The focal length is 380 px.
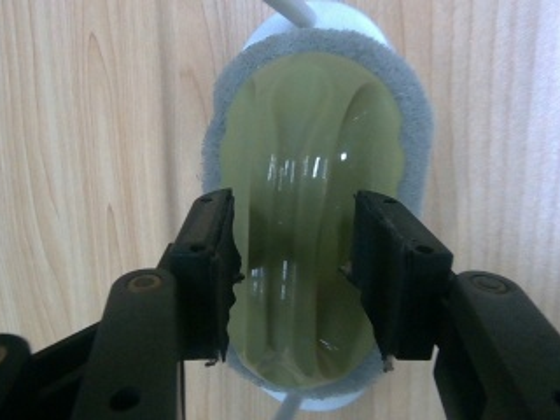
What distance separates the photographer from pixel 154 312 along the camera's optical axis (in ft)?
0.207

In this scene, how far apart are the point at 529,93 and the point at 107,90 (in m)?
0.200

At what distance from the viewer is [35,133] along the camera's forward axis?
0.233 meters

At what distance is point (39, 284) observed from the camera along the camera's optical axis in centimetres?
26.0

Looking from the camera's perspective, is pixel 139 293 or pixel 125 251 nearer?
pixel 139 293

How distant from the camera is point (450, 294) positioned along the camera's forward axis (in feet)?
0.244

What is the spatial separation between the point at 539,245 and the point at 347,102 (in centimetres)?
10.5

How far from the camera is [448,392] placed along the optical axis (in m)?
0.071

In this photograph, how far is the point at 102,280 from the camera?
237 millimetres

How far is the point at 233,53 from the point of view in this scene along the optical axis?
178 mm

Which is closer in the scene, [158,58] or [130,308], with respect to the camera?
[130,308]

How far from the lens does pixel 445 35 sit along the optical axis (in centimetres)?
14.9

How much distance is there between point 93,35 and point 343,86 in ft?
0.559

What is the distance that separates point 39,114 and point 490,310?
0.854 ft

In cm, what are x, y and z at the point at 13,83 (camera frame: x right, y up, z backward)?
(-17.1, 8.1, -23.3)

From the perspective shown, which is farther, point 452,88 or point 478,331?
point 452,88

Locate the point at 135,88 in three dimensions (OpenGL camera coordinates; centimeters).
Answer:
(-7.8, 6.6, -20.1)
